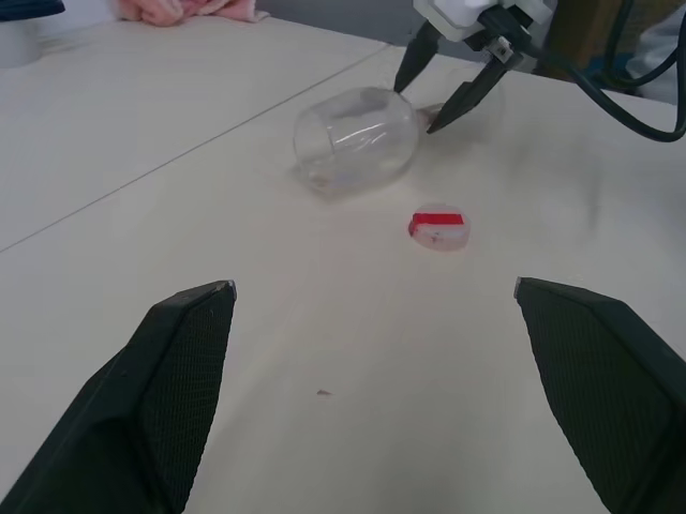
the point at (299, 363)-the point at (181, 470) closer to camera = The point at (181, 470)
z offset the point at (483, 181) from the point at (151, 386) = 27 centimeters
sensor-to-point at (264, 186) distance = 32 centimeters
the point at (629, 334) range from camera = 7 centimeters
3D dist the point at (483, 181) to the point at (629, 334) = 28 centimeters
